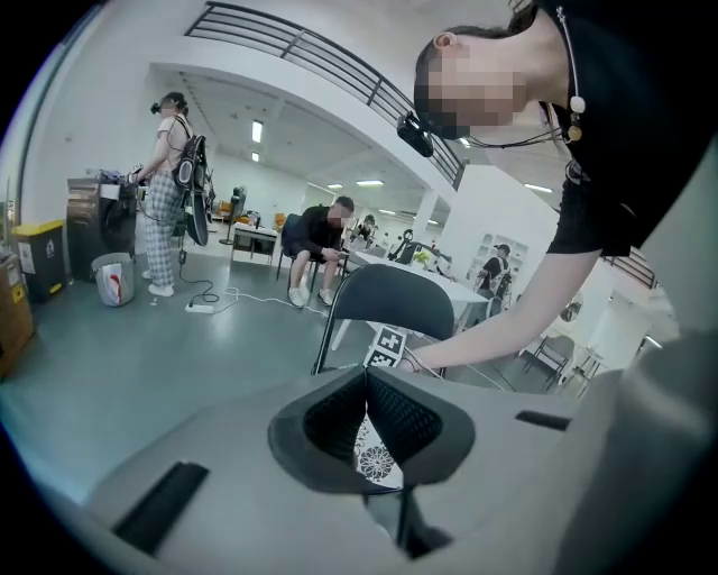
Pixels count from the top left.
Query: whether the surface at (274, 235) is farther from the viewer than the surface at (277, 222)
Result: No.
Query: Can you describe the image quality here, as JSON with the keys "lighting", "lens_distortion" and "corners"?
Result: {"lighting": "bright indoor lighting", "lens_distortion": "strong fisheye curve", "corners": "dark"}
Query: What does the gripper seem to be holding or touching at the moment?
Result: A white item with a dark lacy, flower-like pattern shows between the gripper's jaws, but it isn't clear whether they are gripping it.
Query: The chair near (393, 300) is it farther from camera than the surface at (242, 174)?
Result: No.
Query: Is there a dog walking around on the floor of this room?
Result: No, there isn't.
